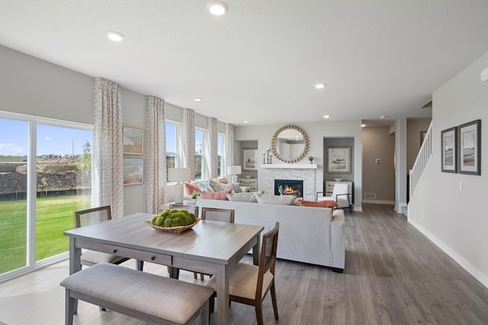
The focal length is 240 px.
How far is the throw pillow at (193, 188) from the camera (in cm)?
544.1
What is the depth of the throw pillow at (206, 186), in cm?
570.7
